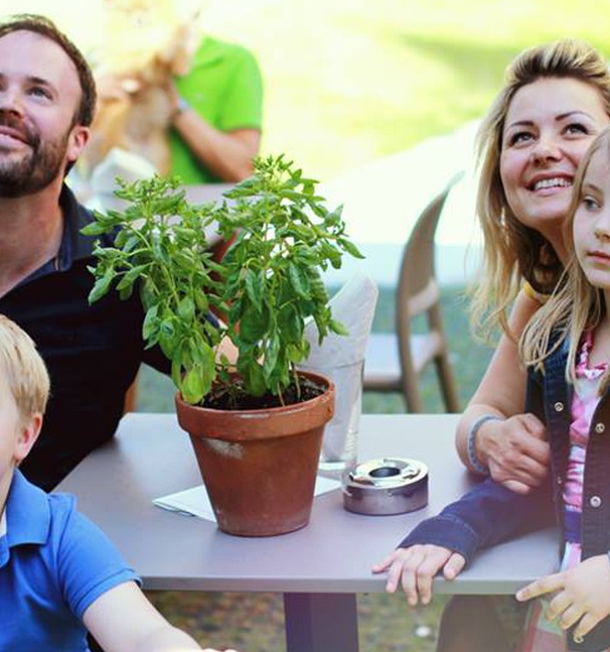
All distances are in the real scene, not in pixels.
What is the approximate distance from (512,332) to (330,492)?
47 centimetres

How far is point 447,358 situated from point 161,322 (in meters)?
4.50

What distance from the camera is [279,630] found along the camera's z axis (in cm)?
626

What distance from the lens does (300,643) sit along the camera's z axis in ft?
12.8

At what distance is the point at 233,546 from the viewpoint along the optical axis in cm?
357

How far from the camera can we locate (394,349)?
7594mm

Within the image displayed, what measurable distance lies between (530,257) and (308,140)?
51.4ft

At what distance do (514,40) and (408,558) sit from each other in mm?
20338

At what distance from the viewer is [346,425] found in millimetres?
4049

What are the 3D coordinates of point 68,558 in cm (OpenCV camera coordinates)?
(-31, 30, 326)

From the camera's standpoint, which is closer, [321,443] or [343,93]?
[321,443]

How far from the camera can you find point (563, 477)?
145 inches

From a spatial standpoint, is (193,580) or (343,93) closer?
(193,580)

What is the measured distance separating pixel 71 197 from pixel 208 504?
47.0 inches

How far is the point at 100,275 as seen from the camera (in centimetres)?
345

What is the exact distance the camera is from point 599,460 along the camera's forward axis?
3.53m

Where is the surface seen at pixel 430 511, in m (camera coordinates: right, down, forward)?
(0.19, 0.28, 3.79)

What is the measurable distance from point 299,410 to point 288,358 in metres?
0.08

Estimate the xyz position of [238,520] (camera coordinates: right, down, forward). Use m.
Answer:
(-0.10, 0.28, 3.62)

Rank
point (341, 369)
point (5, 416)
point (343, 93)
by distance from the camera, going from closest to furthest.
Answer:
point (5, 416) < point (341, 369) < point (343, 93)

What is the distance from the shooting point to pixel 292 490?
11.8 feet

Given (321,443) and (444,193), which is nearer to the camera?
(321,443)

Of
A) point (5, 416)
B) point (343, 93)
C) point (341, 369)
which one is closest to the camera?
point (5, 416)
